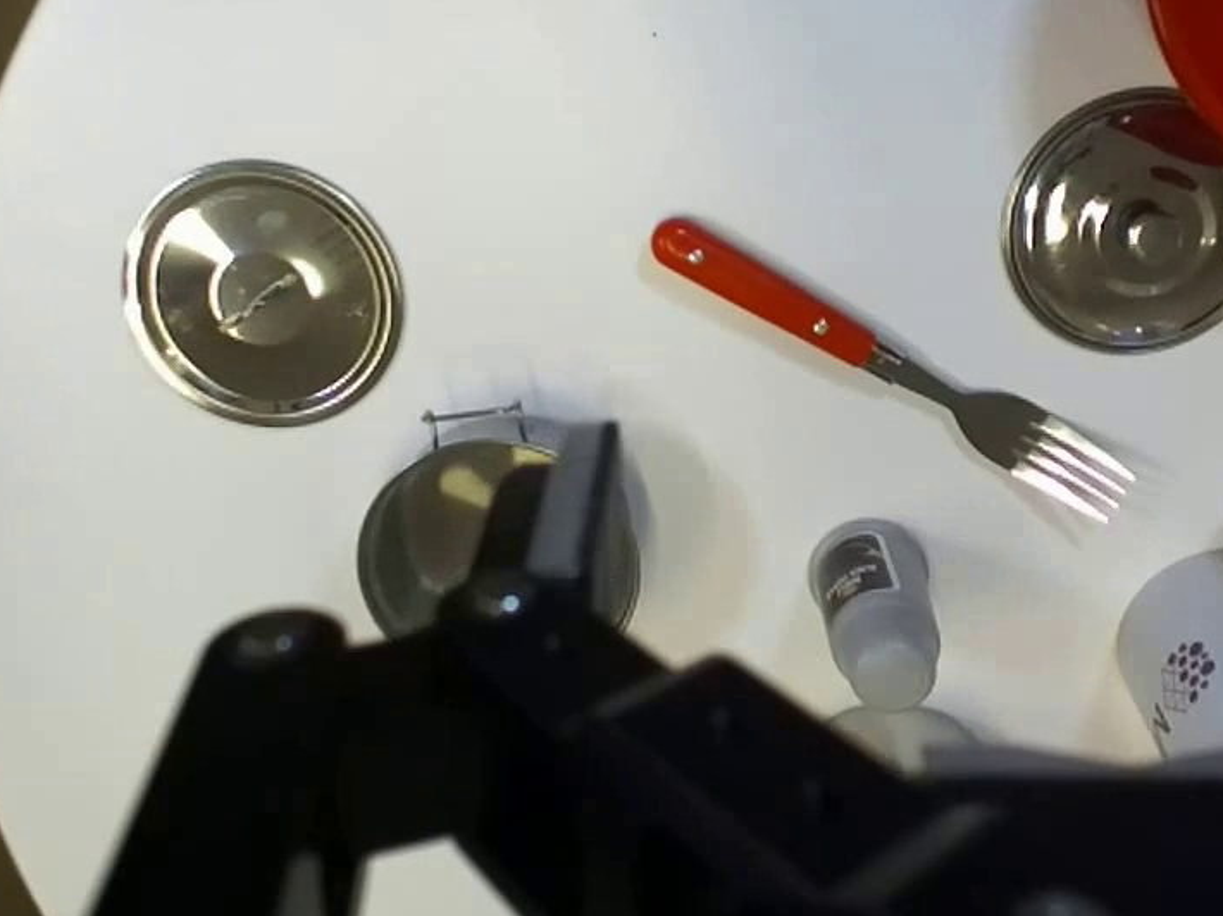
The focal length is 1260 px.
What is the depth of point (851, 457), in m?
0.474
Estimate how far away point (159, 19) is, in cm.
43.1
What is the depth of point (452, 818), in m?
0.117
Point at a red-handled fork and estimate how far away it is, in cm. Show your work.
Pixel: (884, 357)
Edges: (661, 222), (1122, 499)
Apparent size = sqrt((1122 - 661)^2 + (499 - 222)^2) = 538 px
Real size: about 20.3 cm
Distance = focal length * real size / apparent size = 1260 * 20.3 / 538 = 47.5 cm
